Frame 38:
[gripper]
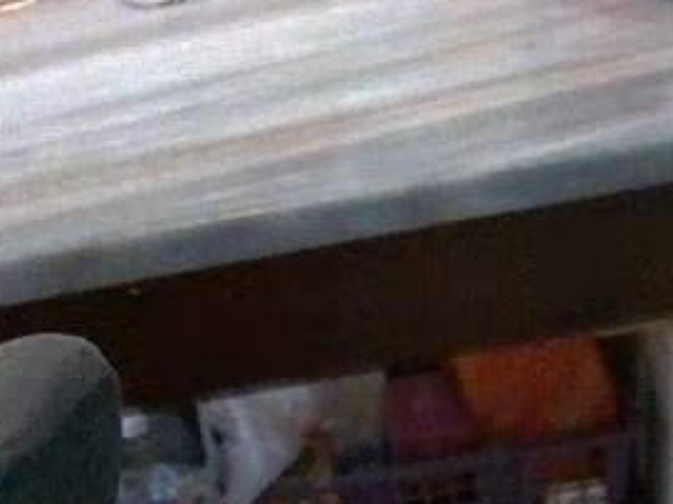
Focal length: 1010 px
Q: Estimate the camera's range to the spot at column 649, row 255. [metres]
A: About 0.362 m
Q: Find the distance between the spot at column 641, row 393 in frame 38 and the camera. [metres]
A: About 0.961 m
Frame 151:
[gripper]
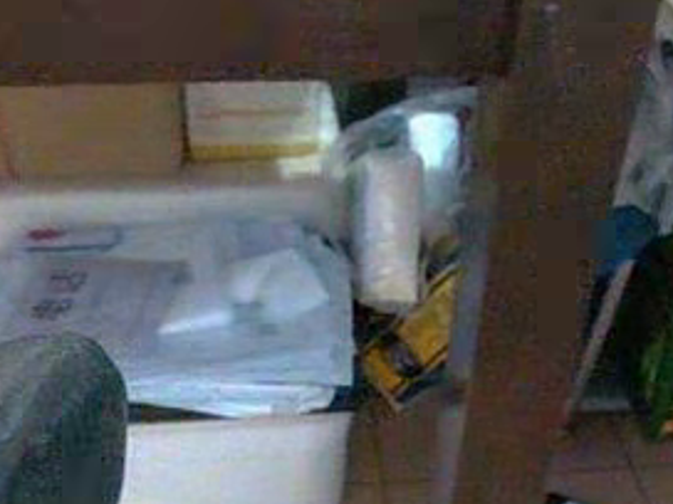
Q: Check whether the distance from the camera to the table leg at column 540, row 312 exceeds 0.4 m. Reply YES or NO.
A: YES
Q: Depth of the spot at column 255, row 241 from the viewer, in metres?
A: About 0.902 m
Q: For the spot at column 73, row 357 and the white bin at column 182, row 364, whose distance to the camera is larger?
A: The white bin at column 182, row 364
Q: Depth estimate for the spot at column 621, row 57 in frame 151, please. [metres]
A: About 0.433 m
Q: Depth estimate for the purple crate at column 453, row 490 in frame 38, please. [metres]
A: About 0.958 m
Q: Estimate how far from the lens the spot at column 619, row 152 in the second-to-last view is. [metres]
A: About 0.306 m
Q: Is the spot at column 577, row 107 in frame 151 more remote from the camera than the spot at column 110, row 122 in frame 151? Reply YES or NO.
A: NO
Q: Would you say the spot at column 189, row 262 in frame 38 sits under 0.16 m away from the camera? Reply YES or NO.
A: NO
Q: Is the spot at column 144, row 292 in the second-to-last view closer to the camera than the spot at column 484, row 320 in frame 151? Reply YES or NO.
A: YES
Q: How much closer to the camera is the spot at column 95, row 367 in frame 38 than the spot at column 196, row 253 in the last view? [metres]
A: 0.795 m
